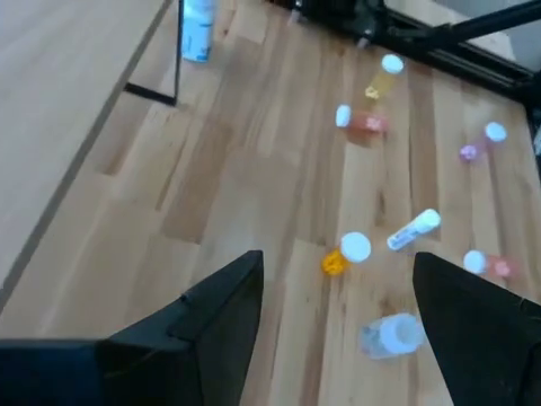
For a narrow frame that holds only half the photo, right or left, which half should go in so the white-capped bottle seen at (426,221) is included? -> right
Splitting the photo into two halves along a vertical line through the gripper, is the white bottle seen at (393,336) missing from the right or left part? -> left
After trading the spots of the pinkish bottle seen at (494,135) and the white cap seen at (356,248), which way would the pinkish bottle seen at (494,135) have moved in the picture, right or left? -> left
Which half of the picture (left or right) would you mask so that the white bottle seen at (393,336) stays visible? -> left
